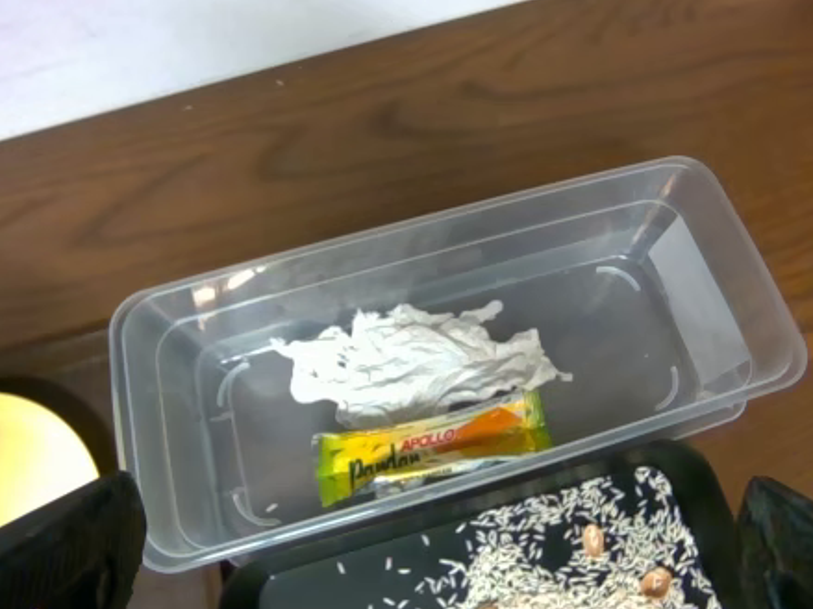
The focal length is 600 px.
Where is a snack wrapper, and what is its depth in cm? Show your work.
Location: (376, 459)
Endpoints: (316, 471), (543, 421)
Span in the image = √((543 - 316)² + (471 - 421)²) = 232 px
Actual span ≈ 13.4 cm
Distance from the camera = focal length · actual span / span in the image = 600 · 13.4 / 232 = 34.7 cm
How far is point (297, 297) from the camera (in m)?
0.342
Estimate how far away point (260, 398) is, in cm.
37.4
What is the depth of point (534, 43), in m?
0.496
